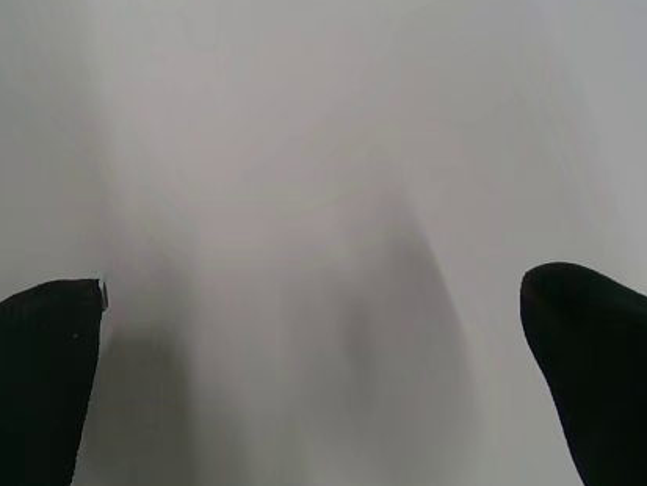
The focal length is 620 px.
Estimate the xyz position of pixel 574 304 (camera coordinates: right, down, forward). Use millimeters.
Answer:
(34, 8, 85)

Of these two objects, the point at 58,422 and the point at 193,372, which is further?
the point at 193,372

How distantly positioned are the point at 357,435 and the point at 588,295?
5.3 cm

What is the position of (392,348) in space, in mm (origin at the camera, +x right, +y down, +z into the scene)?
(14, 21, 125)

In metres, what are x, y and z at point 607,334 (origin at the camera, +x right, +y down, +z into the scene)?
(0.034, 0.011, 0.077)

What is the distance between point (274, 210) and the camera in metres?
0.13

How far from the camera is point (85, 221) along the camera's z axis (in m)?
0.11

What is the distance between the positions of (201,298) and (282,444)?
3.1 centimetres

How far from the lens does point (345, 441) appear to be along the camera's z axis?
0.12 metres

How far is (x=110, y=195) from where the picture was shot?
11.6 cm

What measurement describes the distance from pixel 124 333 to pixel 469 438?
0.07 meters

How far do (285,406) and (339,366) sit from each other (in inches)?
0.53

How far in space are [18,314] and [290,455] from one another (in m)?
0.06

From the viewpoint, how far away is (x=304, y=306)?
0.12 meters

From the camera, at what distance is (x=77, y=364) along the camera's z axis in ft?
0.28

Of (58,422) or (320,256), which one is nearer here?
(58,422)

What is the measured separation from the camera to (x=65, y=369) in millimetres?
82

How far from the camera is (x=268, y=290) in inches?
4.78

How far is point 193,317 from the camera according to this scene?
4.50 inches

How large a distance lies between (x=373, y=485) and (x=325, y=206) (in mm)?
57
